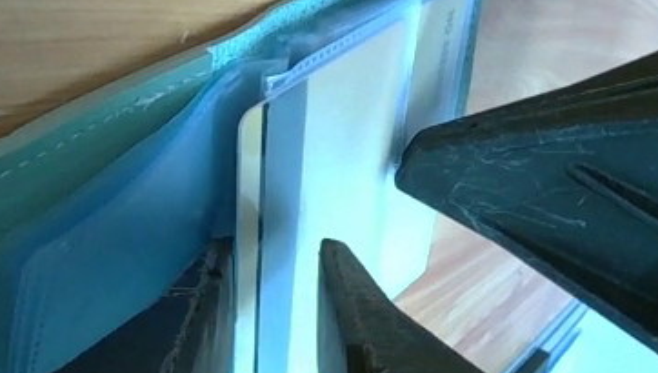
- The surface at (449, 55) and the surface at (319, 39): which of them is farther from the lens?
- the surface at (449, 55)
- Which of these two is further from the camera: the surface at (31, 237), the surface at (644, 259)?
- the surface at (644, 259)
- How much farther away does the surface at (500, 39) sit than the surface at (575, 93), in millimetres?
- approximately 77 mm
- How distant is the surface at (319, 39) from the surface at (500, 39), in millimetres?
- approximately 125 mm
